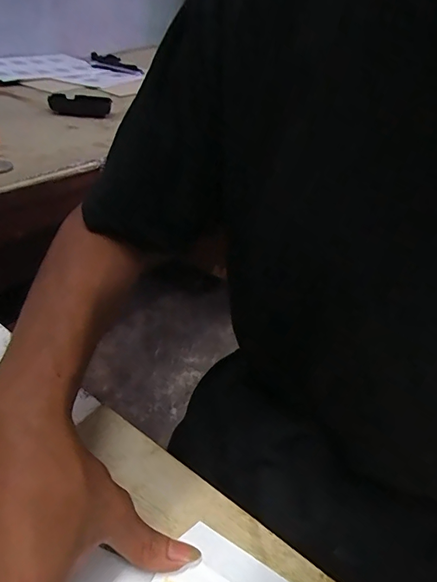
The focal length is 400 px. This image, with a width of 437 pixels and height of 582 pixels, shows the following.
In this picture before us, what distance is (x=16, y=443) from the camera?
0.663 ft

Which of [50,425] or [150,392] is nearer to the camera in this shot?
[50,425]

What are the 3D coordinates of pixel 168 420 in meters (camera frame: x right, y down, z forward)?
(-0.145, 0.374, 1.146)

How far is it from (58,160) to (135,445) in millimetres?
415

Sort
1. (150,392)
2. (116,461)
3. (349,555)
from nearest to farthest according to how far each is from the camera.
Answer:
1. (116,461)
2. (349,555)
3. (150,392)

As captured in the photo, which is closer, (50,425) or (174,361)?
(50,425)

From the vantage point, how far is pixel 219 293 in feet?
5.324

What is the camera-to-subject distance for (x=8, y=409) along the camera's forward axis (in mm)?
212

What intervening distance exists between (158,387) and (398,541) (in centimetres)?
98.3

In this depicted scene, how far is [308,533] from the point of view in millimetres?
329

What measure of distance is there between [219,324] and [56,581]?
1310 millimetres

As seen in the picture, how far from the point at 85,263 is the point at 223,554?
22.6 centimetres

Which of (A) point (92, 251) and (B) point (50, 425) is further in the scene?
(A) point (92, 251)

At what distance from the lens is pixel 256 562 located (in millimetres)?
251

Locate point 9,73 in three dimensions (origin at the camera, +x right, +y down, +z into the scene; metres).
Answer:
(-0.478, -0.498, 0.908)

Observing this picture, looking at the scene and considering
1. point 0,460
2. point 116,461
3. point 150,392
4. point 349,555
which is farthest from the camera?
point 150,392

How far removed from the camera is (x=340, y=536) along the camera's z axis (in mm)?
329

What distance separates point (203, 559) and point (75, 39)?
122.6 centimetres

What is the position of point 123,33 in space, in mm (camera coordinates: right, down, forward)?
(-291, -787, 1213)

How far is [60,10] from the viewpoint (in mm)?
989

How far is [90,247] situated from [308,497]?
0.926 feet

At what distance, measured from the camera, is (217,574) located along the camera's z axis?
24.5 cm

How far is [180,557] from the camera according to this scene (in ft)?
0.794
